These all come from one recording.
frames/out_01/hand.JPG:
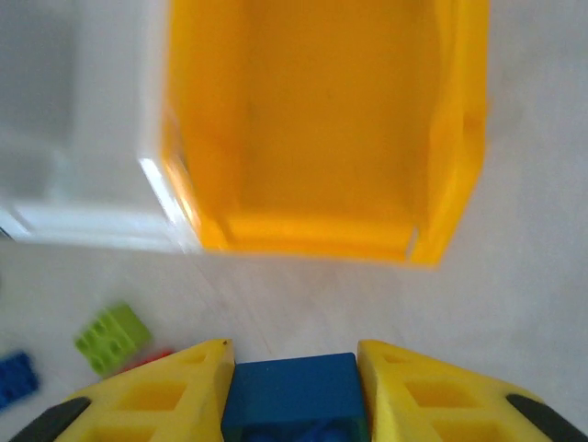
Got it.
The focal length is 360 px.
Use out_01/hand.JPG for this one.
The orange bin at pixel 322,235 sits 6.8 in from the camera.
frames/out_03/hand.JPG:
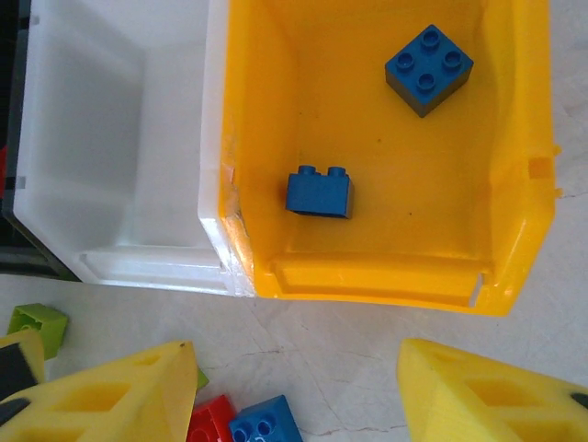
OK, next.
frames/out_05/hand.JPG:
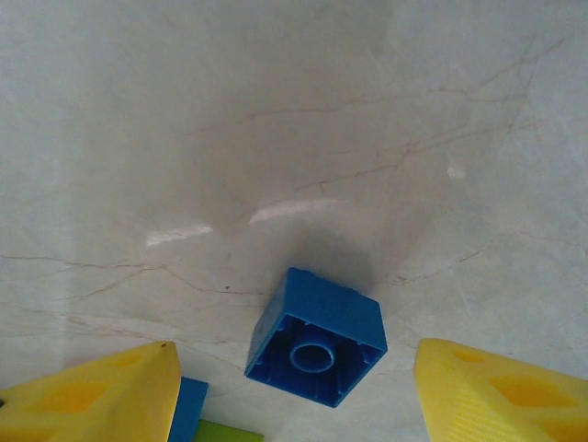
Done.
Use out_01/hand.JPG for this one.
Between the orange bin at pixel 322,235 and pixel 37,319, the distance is 8.3 in.
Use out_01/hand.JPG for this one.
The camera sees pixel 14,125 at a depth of 7.6 in.
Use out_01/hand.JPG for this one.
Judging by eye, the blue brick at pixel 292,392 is 3.0 in from the camera.
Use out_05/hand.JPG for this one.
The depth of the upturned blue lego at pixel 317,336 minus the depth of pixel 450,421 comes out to 1.1 in.
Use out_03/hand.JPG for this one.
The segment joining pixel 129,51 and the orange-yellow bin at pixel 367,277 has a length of 8.6 in.
